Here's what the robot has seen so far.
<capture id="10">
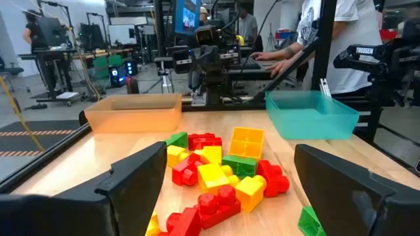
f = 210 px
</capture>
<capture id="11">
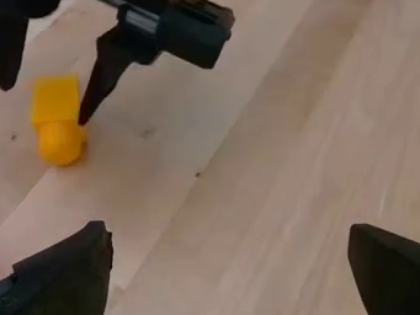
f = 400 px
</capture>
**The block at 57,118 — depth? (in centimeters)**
26.6 centimetres

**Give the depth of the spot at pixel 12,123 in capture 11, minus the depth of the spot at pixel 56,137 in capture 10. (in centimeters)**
-230.4 centimetres

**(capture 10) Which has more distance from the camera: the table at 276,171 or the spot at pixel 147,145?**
the spot at pixel 147,145

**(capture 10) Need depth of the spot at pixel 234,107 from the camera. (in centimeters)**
75.8 centimetres

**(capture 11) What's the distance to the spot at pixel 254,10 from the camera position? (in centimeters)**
38.1 centimetres

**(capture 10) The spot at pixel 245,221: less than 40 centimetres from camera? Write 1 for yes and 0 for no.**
1

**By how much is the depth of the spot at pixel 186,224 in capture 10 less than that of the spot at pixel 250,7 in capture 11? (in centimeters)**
12.7 centimetres

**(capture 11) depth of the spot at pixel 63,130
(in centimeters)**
26.6 centimetres

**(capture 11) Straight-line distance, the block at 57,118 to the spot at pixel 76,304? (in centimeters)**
20.8 centimetres

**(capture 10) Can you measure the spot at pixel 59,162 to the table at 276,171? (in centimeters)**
45.0 centimetres

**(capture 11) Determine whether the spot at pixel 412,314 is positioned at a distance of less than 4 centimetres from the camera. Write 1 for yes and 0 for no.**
0

